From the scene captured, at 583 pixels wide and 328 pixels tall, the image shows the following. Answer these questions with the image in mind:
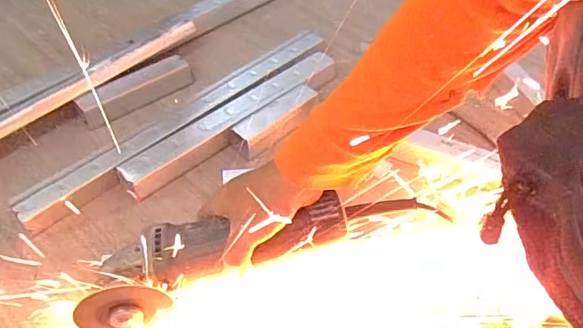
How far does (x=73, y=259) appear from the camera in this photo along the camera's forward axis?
1.857 feet

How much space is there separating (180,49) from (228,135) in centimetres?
21.4

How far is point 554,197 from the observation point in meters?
0.257

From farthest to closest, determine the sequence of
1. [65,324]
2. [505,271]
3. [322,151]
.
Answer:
[505,271] > [65,324] > [322,151]

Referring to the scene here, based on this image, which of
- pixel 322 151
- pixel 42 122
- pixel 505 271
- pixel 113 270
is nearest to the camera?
pixel 322 151

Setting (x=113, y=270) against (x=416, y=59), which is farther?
(x=113, y=270)

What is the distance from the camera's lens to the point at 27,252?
0.562m

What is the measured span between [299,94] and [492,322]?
40.3 centimetres

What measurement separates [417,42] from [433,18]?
0.020m

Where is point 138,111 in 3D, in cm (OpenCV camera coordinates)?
(-22.9, -7.9, 72.0)

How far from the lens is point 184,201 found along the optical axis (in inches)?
24.72

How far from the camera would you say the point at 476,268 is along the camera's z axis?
552mm

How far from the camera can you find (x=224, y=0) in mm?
876

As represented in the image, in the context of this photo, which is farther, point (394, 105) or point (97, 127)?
point (97, 127)

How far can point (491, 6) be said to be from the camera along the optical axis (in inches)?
12.89

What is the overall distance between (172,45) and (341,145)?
1.570ft

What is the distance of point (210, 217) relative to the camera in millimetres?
468

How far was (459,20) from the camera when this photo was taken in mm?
339

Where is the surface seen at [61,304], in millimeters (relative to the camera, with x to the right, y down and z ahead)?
(-246, 150, 516)

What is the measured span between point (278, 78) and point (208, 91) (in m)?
0.108

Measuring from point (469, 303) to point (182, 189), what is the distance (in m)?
0.379

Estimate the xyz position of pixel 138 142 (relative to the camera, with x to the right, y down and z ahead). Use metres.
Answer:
(-0.204, -0.029, 0.644)

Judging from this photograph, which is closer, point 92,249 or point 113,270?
point 113,270
